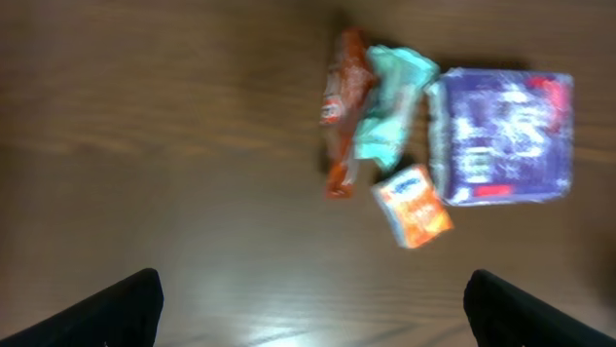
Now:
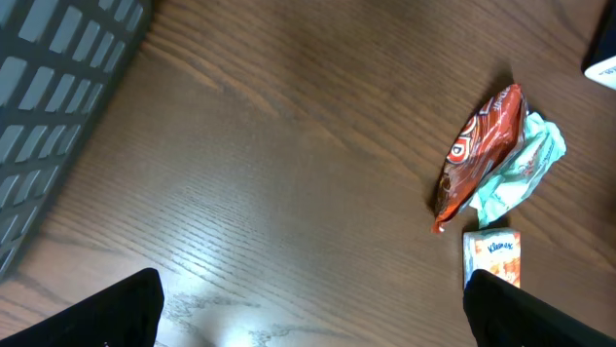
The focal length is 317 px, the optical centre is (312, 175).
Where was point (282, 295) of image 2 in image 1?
[222, 320]
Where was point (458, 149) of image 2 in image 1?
[328, 110]
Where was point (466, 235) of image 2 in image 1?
[373, 187]
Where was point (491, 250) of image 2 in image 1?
[399, 191]
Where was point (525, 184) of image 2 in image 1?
[401, 115]
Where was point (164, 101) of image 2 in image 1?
[25, 184]
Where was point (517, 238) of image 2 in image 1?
[420, 170]
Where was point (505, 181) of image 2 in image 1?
[380, 121]
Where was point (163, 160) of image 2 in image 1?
[47, 239]
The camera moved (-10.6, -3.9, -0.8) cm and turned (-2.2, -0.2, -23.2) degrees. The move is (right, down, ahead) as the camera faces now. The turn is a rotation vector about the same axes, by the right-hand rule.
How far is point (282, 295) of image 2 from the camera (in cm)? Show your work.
Same point in image 1: (222, 320)
Lens distortion: small
Corrected for the turn = (222, 320) rotated by (2.2, 0.2, 23.2) degrees = (178, 260)
Parallax in x = 178 − 282 = -104 px
Pixels from centre = 178 − 312 = -134 px
Depth = (focal length × move right − pixels from centre × move ahead) / parallax = (317 × (-10.6) − (-134) × (-0.8)) / (-104) = (-3360.2 − 107.2) / (-104) = -3467.4 / (-104) = 33.3 cm
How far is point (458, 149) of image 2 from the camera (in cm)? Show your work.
Same point in image 1: (328, 110)
Lens distortion: small
Corrected for the turn = (328, 110) rotated by (2.2, 0.2, 23.2) degrees = (356, 109)
Parallax in x = 356 − 458 = -102 px
Pixels from centre = 356 − 312 = 44 px
Depth = (focal length × move right − pixels from centre × move ahead) / parallax = (317 × (-10.6) − 44 × (-0.8)) / (-102) = (-3360.2 − (-35.2)) / (-102) = -3325 / (-102) = 32.6 cm
